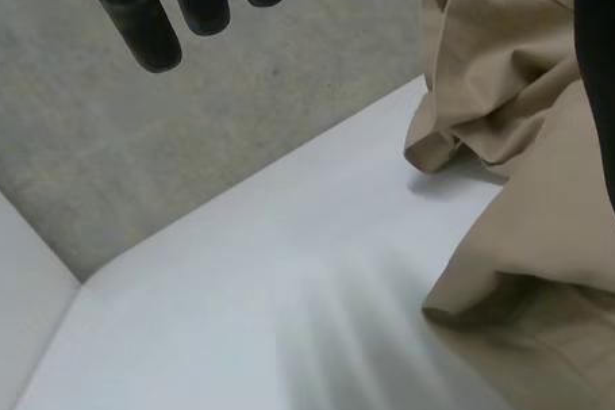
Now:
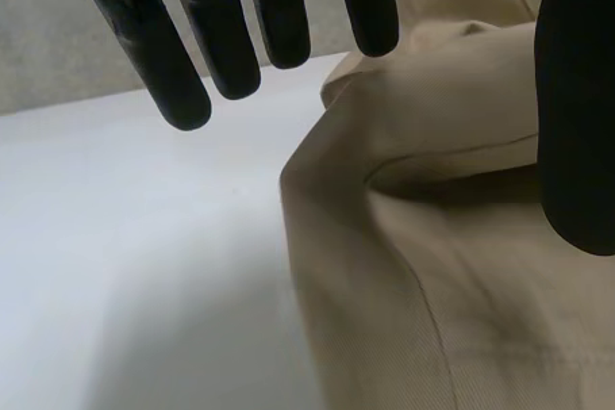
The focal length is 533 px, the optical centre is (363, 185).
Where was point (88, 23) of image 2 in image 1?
[176, 146]
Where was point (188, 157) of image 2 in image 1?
[307, 243]
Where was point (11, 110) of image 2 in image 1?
[138, 240]
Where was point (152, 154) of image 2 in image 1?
[275, 250]
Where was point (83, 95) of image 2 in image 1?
[190, 207]
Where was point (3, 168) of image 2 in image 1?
[160, 298]
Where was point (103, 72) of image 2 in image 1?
[200, 182]
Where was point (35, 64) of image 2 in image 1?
[145, 195]
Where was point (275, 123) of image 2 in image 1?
[366, 186]
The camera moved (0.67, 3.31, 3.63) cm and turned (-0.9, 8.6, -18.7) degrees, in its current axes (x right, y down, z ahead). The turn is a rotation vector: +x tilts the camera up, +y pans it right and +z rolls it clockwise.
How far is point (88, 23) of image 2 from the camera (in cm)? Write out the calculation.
Match in image 1: (176, 146)
Lens distortion: small
Without the rotation = (176, 146) rotated by (0.9, -8.6, 18.7) degrees = (107, 60)
Disparity in y = 60 - 23 = 37 px
Pixels from centre = 60 - 185 = -125 px
Depth = (focal length * move down - pixels from centre * move ahead) / disparity = (533 * 3.31 - (-125) * 3.63) / 37 = (1764.23 - (-453.75)) / 37 = 2217.98 / 37 = 59.9 cm
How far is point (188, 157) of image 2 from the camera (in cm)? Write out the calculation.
Match in image 1: (307, 243)
Lens distortion: small
Without the rotation = (307, 243) rotated by (0.9, -8.6, 18.7) degrees = (211, 201)
Disparity in y = 201 - 157 = 44 px
Pixels from centre = 201 - 185 = 16 px
Depth = (focal length * move down - pixels from centre * move ahead) / disparity = (533 * 3.31 - 16 * 3.63) / 44 = (1764.23 - 58.08) / 44 = 1706.15 / 44 = 38.8 cm
